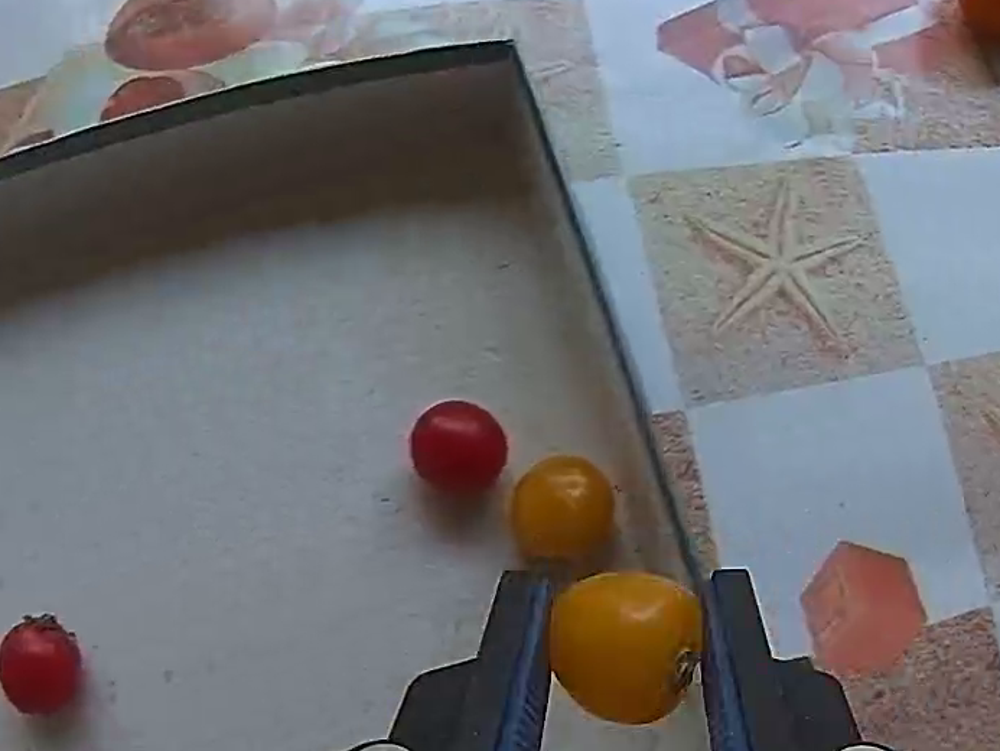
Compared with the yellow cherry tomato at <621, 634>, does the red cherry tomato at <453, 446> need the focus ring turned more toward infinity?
Yes.
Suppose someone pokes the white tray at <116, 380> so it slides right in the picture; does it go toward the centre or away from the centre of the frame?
Toward the centre.
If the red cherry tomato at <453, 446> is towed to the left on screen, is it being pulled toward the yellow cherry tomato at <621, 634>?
No.
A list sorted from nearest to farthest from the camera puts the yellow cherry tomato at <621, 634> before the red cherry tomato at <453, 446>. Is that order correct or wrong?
Correct.
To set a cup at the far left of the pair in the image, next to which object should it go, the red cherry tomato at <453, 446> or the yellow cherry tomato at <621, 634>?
The red cherry tomato.
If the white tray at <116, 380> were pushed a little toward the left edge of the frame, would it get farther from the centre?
Yes.
